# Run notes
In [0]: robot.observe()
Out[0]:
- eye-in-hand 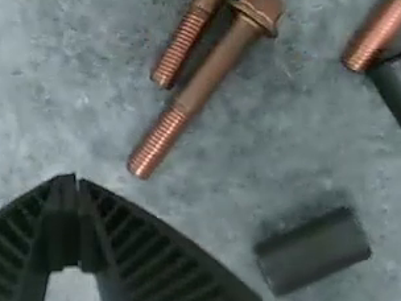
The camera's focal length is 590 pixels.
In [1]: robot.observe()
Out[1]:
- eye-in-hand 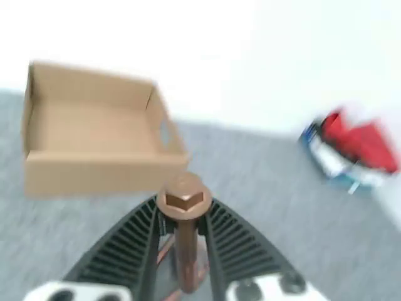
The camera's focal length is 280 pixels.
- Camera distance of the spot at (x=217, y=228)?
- 4.0 inches
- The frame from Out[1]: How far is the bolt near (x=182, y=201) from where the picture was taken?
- 4.1 inches
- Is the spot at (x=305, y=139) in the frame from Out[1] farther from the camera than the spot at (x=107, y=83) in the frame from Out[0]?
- Yes
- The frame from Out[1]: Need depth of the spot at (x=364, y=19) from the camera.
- 20.9 inches
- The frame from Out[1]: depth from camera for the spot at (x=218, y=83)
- 21.4 inches
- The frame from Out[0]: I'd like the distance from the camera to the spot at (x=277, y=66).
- 8.4 inches
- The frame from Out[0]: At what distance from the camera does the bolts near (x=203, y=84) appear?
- 7.9 inches
